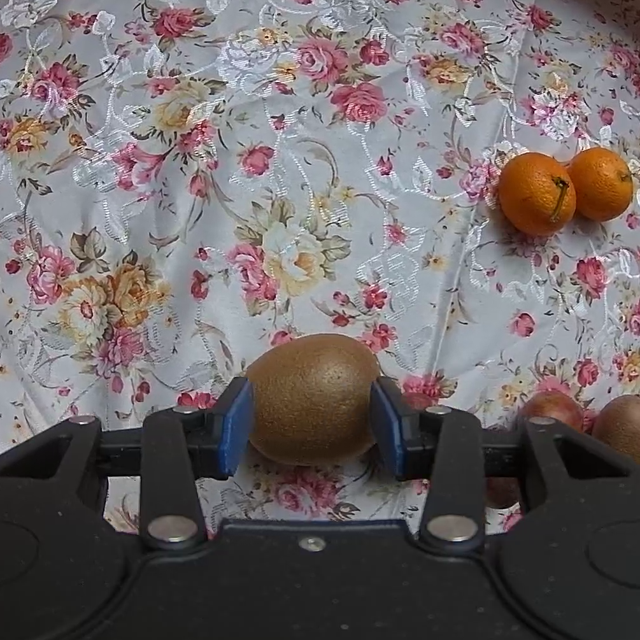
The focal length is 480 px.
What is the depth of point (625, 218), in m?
0.256
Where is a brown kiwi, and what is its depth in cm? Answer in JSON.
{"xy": [311, 384], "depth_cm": 16.5}
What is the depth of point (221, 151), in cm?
21.2
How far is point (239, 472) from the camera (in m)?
0.197
